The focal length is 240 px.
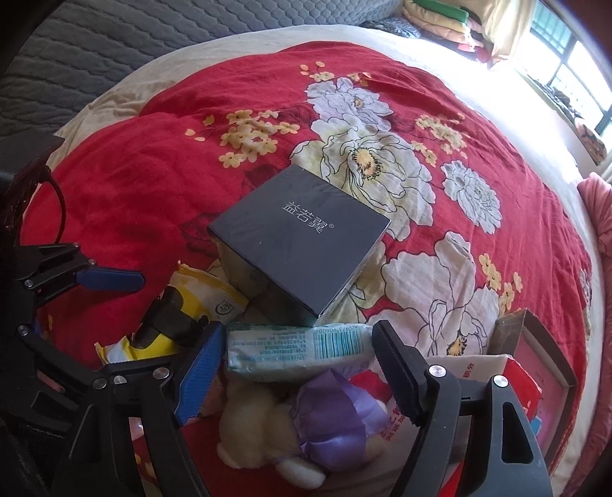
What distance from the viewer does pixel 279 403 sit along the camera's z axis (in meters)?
0.12

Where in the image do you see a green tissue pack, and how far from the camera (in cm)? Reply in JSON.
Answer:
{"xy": [298, 350], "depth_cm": 10.7}

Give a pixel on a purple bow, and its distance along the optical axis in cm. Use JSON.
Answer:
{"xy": [329, 424], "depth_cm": 9.6}

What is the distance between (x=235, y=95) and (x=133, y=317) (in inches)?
11.28

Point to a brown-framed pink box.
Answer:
[543, 352]

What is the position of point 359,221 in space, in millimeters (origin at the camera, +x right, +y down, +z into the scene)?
(31, -22, 124)

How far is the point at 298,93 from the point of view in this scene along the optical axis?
0.27 metres

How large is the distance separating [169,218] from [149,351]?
0.12 meters

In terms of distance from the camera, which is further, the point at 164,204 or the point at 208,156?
the point at 208,156

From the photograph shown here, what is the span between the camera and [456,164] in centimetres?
24.9

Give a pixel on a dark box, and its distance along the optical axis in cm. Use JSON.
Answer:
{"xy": [302, 241], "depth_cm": 11.5}

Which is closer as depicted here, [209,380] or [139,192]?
[209,380]

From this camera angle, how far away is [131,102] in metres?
0.25

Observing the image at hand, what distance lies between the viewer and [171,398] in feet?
0.21

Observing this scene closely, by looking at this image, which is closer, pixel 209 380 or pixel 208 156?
pixel 209 380

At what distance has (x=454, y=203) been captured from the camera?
0.22 meters

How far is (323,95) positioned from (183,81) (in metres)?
0.22

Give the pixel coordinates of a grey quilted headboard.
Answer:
[115,50]

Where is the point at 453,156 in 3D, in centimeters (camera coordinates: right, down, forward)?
(21.2, -14.7, 25.6)

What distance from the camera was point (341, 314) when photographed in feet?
0.54

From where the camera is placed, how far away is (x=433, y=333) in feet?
0.51

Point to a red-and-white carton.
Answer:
[521,387]

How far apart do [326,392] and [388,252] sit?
0.12m
